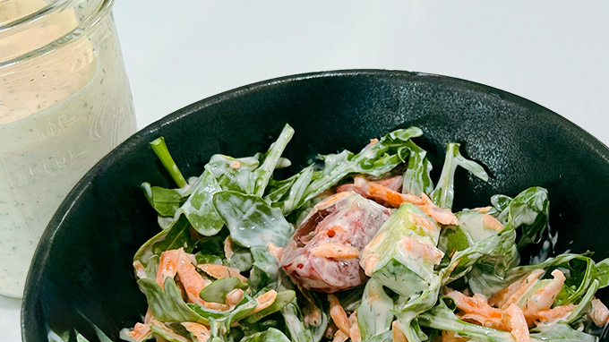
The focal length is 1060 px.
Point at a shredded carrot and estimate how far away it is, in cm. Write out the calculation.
Position in the image: (516, 289)
Endpoints: (490, 304), (543, 271)
Apparent size = sqrt((543 - 490)**2 + (304 - 271)**2) = 62 px
Real size ~ 1.9 cm
Distance = focal length * real size / apparent size = 1060 * 1.9 / 62 = 32.5 cm
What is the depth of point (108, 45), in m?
0.39
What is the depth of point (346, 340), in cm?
32.2
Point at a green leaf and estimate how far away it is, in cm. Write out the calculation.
Position in the image: (363, 162)
Endpoints: (293, 204), (422, 133)
Apparent size = sqrt((422 - 293)**2 + (204 - 133)**2) = 147 px
Real size ~ 5.0 cm
Distance = focal length * real size / apparent size = 1060 * 5.0 / 147 = 36.1 cm
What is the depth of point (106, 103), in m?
0.39
